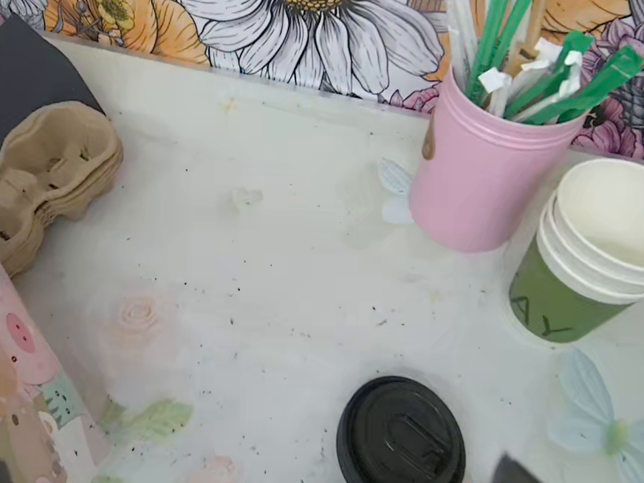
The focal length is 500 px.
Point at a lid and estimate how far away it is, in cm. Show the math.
Location: (399, 431)
Opposite edges: (345, 477), (454, 418)
Size in pixels = sqrt((454 - 345)^2 + (477 - 418)^2) = 124 px
Actual size ≈ 8.8 cm
Depth = focal length * actual size / size in pixels = 500 * 8.8 / 124 = 35.5 cm
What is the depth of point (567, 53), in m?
0.298
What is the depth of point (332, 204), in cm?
51.9
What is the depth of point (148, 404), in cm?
40.9
